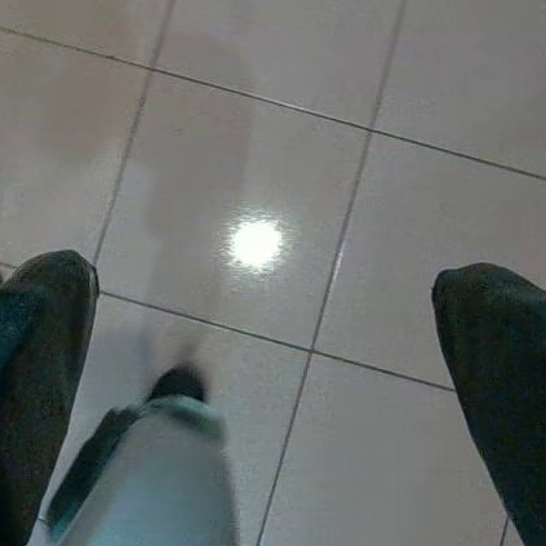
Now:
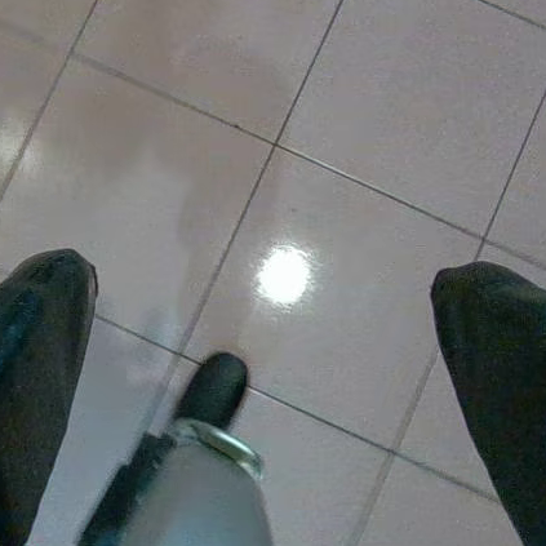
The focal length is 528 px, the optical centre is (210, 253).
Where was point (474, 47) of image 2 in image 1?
out of view
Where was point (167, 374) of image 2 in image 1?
hidden
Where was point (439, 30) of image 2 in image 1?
out of view
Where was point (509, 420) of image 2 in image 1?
on the gripper
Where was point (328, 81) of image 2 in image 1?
out of view
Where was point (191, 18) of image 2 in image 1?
out of view
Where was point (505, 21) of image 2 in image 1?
out of view
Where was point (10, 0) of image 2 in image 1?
out of view
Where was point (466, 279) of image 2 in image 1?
on the gripper
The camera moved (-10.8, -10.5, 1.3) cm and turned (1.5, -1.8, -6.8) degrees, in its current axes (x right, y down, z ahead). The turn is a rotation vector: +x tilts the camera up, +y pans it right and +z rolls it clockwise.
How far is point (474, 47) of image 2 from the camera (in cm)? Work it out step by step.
Same point in image 1: out of view, so can't triangulate
Depth by eye ≈ 68.9 cm
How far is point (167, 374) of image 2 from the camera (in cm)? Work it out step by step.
Same point in image 1: hidden, so can't triangulate
Depth by eye ≈ 64.9 cm
